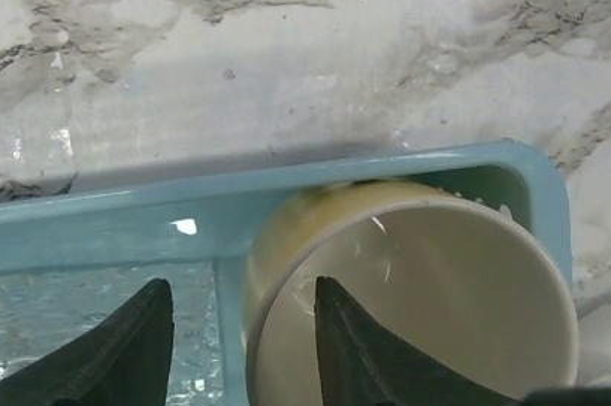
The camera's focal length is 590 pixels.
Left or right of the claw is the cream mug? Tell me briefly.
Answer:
The cream mug lies to the gripper's right.
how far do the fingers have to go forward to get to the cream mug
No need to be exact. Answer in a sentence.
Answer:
Along the gripper's pointing direction, the cream mug lies ahead of the fingertips by 1 inch.
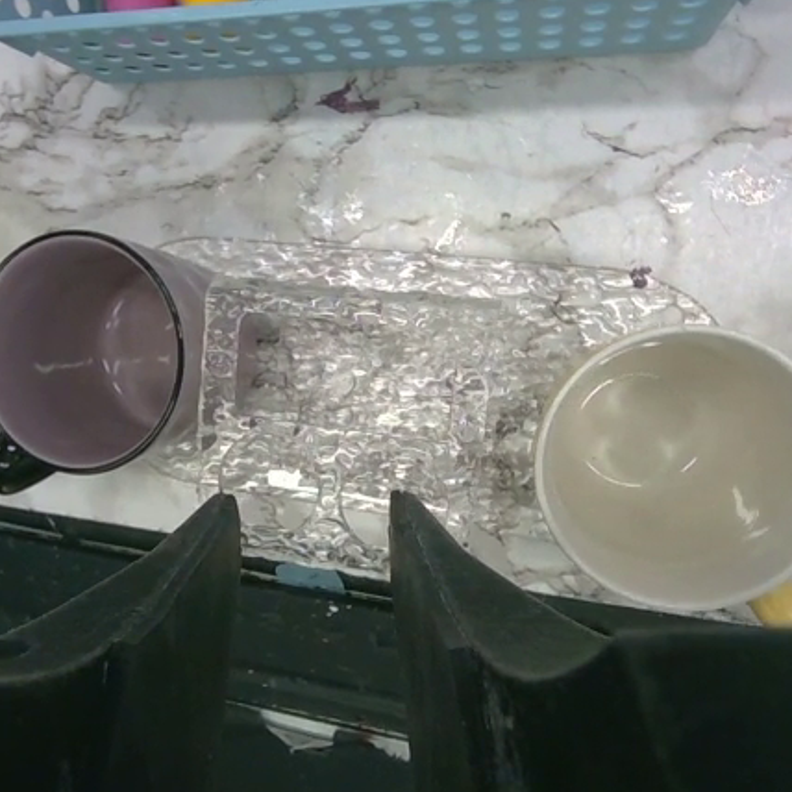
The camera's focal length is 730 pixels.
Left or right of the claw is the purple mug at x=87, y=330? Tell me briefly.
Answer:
The purple mug at x=87, y=330 lies to the gripper's left.
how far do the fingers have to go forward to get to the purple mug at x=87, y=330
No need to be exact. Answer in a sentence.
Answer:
Along the gripper's pointing direction, the purple mug at x=87, y=330 lies ahead of the fingertips by 6 inches.
